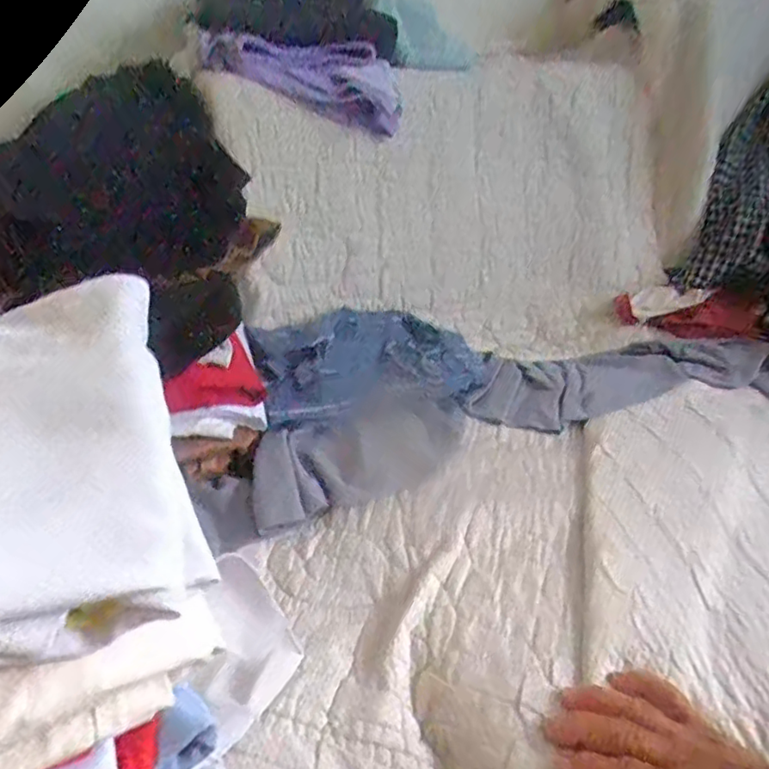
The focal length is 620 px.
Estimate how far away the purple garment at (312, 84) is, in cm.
62.9
